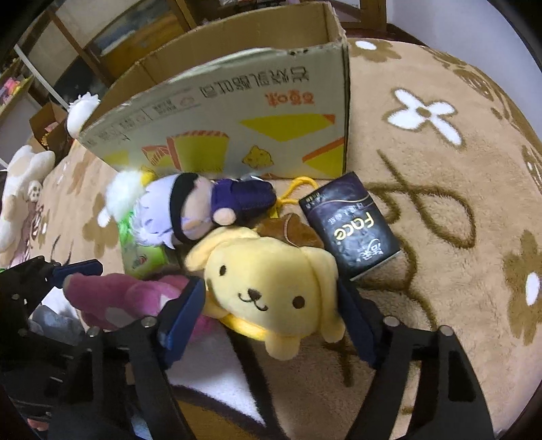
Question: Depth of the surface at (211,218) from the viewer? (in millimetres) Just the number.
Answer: 142

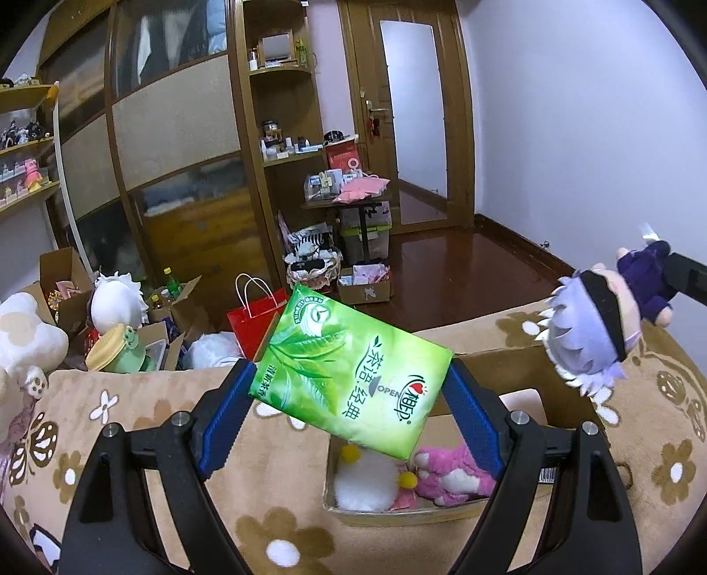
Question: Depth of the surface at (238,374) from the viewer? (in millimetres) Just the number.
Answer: 97

